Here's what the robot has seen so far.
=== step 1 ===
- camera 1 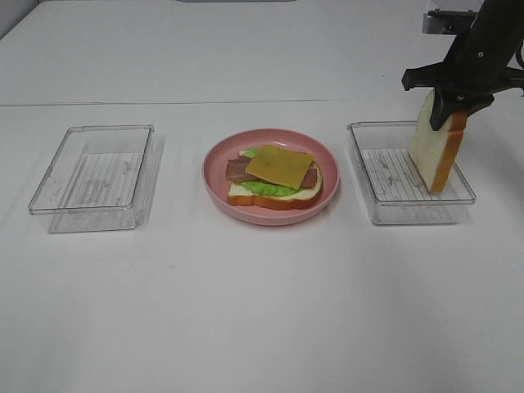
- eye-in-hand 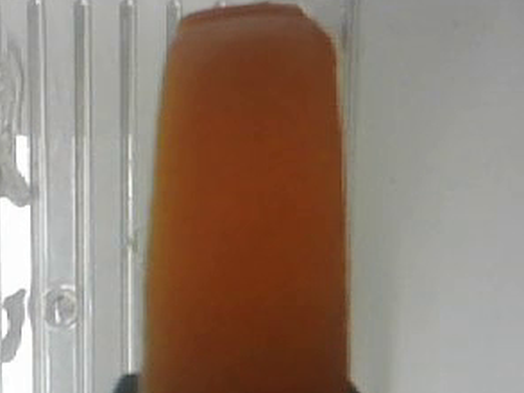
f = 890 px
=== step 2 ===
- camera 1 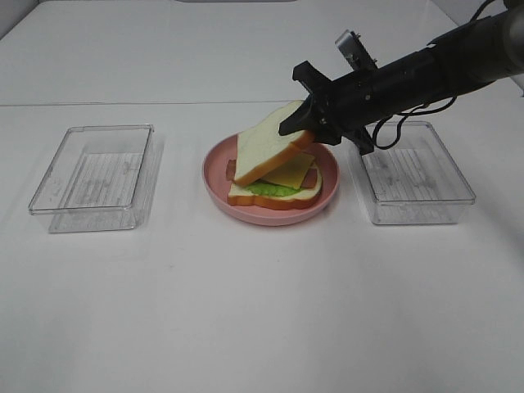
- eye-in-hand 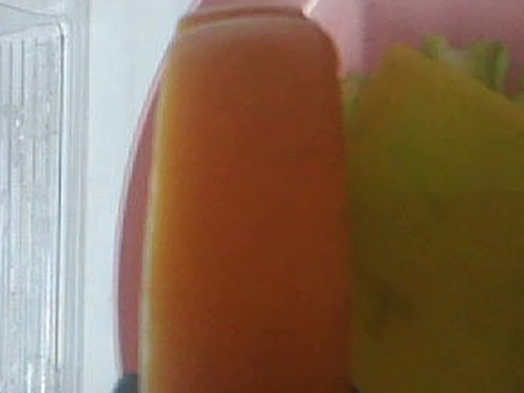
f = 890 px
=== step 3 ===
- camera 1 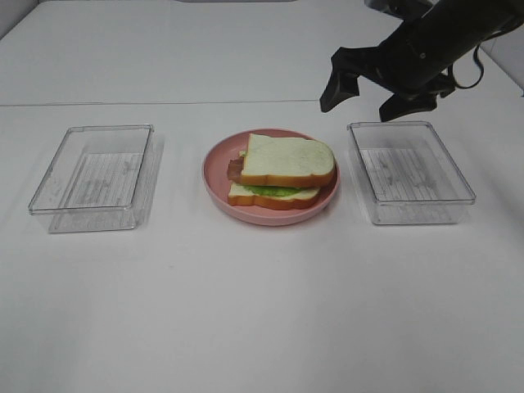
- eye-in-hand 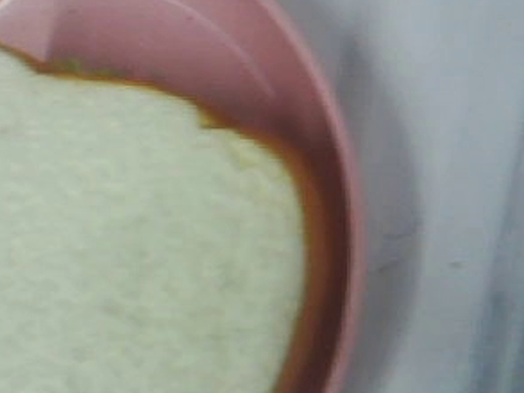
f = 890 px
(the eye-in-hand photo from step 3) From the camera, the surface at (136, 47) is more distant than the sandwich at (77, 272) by 5.5 centimeters.
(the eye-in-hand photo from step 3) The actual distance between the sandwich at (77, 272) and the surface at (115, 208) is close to 1.9 centimeters.
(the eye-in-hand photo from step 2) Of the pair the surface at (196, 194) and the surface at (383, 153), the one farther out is the surface at (383, 153).
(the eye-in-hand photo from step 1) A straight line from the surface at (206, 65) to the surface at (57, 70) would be 13.4 centimeters long.
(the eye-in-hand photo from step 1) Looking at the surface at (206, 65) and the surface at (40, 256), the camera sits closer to the surface at (206, 65).
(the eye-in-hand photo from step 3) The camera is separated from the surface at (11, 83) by 24.2 centimeters.
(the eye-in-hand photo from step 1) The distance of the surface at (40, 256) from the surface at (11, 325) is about 2.0 centimeters.
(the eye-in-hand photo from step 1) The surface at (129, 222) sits 22.0 centimeters from the camera.
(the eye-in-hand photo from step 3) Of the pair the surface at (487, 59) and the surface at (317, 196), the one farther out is the surface at (487, 59).
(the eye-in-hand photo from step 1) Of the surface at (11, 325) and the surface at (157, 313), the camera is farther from the surface at (11, 325).
